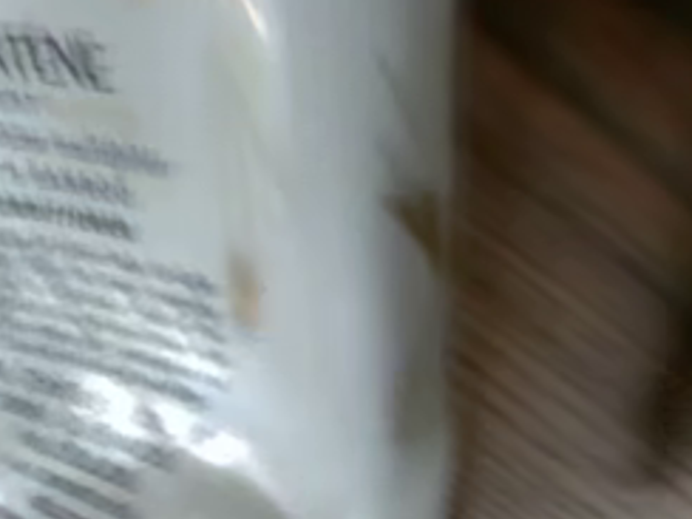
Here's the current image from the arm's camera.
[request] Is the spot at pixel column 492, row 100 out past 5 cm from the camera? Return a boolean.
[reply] True
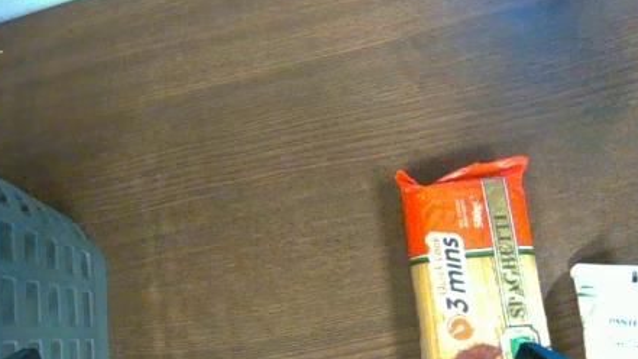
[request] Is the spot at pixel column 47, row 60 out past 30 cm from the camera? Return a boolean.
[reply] True
